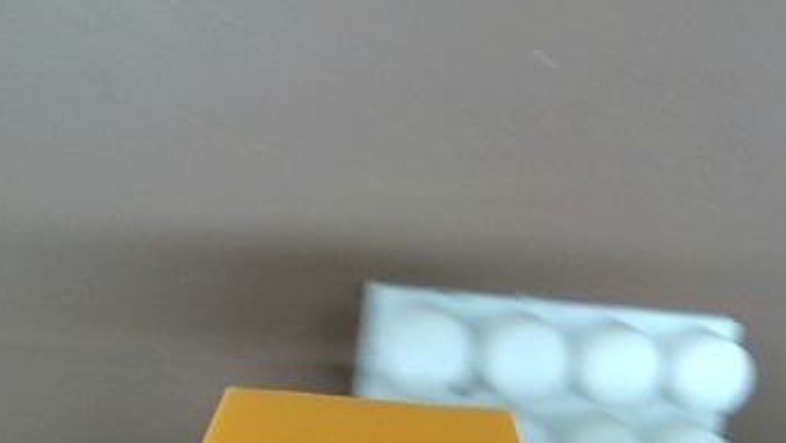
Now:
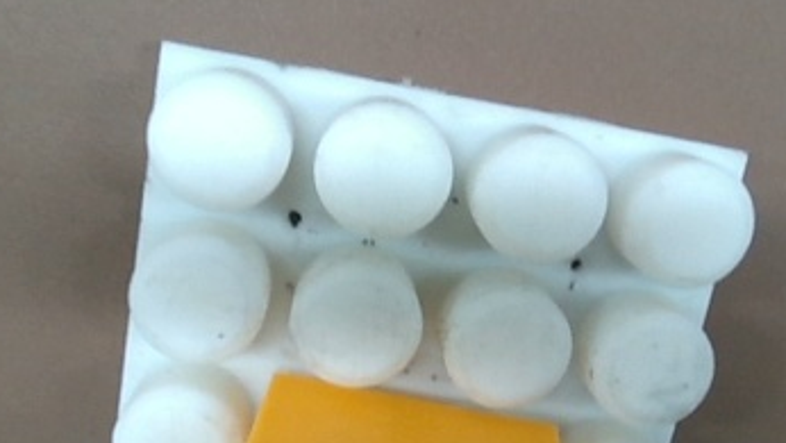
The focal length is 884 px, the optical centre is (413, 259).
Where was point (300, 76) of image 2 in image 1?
[463, 301]
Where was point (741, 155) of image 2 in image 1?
[740, 326]
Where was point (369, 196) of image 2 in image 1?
[518, 377]
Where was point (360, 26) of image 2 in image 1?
[497, 265]
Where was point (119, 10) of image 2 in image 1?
[348, 268]
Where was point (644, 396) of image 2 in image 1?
out of view
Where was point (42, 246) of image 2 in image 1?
hidden
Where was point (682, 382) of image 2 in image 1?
out of view
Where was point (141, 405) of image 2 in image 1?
out of view
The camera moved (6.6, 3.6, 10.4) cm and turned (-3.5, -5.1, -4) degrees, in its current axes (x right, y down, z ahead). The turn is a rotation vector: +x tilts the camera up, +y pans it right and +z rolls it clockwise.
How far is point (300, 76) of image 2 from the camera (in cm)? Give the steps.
Same point in image 1: (463, 301)
Lens distortion: small
Corrected for the turn = (463, 301) rotated by (3.5, 5.1, 4) degrees = (541, 253)
Shift in x = 541 − 300 = 241 px
Pixels from centre = 541 − 413 = 128 px
Depth = (focal length × move right − pixels from centre × move ahead) ÷ shift = (884 × 6.6 − 128 × 10.4) ÷ 241 = (5834.4 − 1331.2) ÷ 241 = 4503.2 ÷ 241 = 18.7 cm
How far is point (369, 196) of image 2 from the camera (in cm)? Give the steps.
Same point in image 1: (518, 377)
Lens distortion: small
Corrected for the turn = (518, 377) rotated by (3.5, 5.1, 4) degrees = (591, 334)
Shift in x = 591 − 369 = 222 px
Pixels from centre = 591 − 413 = 178 px
Depth = (focal length × move right − pixels from centre × move ahead) ÷ shift = (884 × 6.6 − 178 × 10.4) ÷ 222 = (5834.4 − 1851.2) ÷ 222 = 3983.2 ÷ 222 = 17.9 cm
